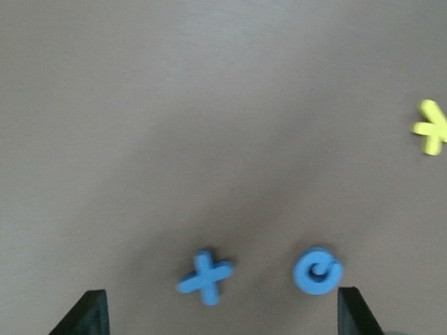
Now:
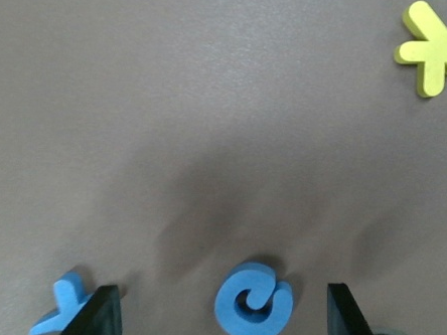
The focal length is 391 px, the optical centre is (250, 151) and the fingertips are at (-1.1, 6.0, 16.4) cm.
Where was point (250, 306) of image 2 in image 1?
[315, 273]
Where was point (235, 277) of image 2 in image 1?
[307, 255]
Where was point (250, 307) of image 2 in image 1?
[315, 273]
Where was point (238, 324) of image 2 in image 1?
[307, 283]
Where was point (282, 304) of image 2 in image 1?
[335, 271]
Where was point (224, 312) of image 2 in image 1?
[298, 276]
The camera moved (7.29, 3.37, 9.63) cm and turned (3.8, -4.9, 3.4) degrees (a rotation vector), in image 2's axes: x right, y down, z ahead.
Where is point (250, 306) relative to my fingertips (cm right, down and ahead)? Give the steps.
Match in image 1: (315, 273)
Lens distortion: small
With the camera's turn undone = (315, 273) rotated by (-3.8, 4.9, -3.4) degrees = (360, 299)
Disparity in x = 360 - 250 = 110 px
Pixels from centre = 360 - 250 = 110 px
Depth = (focal length · move right - pixels from centre · move ahead) / disparity = (391 · 7.29 - 110 · 9.63) / 110 = (2850.39 - 1059.3) / 110 = 1791.09 / 110 = 16.3 cm
Right of the camera = (x - centre x) · depth / focal length = (250 - 250) · 16.3 / 391 = 0.0 cm
Down from the camera = (y - centre y) · depth / focal length = (306 - 151) · 16.3 / 391 = 6.5 cm
Offset = (right, down, depth) - fingertips = (0.0, 6.5, 16.3) - (-1.1, 6.0, 16.4) = (1.1, 0.5, -0.1) cm
Would closing now pinch that exact spot? yes
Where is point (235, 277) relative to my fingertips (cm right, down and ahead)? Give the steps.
Match in image 1: (307, 255)
Lens distortion: small
With the camera's turn undone = (307, 255) rotated by (-3.8, 4.9, -3.4) degrees = (350, 281)
Disparity in x = 350 - 235 = 115 px
Pixels from centre = 350 - 250 = 100 px
Depth = (focal length · move right - pixels from centre · move ahead) / disparity = (391 · 7.29 - 100 · 9.63) / 115 = (2850.39 - 963) / 115 = 1887.39 / 115 = 16.4 cm
Right of the camera = (x - centre x) · depth / focal length = (235 - 250) · 16.4 / 391 = -0.6 cm
Down from the camera = (y - centre y) · depth / focal length = (277 - 151) · 16.4 / 391 = 5.3 cm
Offset = (right, down, depth) - fingertips = (-0.6, 5.3, 16.4) - (-1.1, 6.0, 16.4) = (0.5, -0.7, 0.0) cm
Would closing now pinch that exact spot? yes
